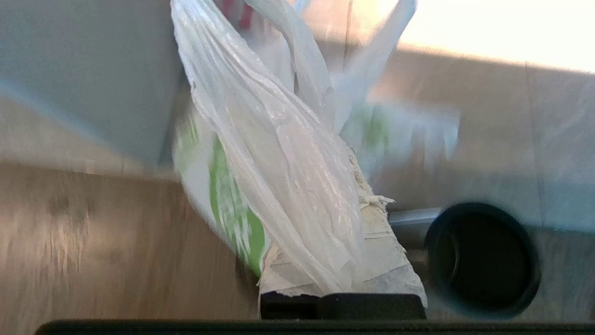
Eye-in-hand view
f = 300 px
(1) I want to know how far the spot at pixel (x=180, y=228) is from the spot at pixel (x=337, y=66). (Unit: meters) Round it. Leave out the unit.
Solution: 0.74
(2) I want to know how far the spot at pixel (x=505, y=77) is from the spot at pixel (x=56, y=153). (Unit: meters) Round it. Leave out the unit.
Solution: 1.54
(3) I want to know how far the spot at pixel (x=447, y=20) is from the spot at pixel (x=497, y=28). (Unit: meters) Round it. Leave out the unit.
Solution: 0.20
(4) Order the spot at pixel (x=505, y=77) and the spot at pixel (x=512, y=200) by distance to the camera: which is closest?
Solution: spot at pixel (x=512, y=200)
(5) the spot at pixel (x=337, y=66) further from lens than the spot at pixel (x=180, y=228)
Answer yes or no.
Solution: yes
